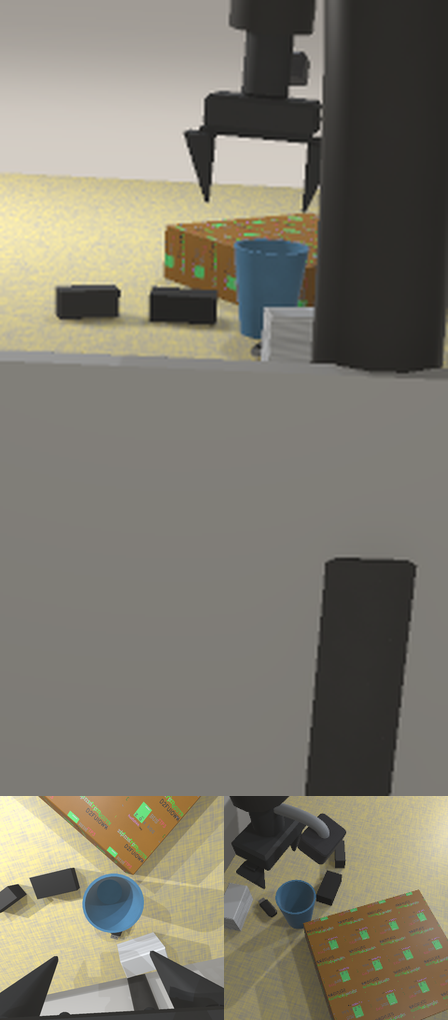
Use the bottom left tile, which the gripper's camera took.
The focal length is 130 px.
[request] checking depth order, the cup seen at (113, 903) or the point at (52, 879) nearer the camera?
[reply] the point at (52, 879)
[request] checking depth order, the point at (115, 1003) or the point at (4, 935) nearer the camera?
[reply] the point at (4, 935)
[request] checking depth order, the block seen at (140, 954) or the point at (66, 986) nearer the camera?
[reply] the block seen at (140, 954)
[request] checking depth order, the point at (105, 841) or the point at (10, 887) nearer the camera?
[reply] the point at (105, 841)
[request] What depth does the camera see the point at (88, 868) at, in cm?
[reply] around 21.7 centimetres
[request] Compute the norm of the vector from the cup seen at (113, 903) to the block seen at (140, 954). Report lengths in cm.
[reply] around 9.5 centimetres
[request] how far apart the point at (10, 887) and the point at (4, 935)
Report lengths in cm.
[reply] around 10.9 centimetres
